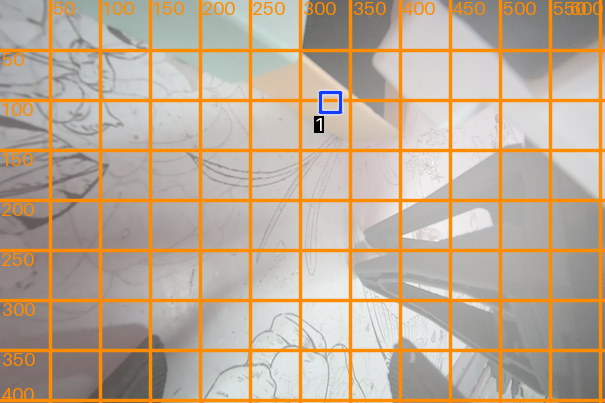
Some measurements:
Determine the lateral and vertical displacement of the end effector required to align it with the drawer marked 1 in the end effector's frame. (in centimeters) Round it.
right by 2, then up by 6
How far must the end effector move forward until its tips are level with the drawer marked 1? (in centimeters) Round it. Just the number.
5
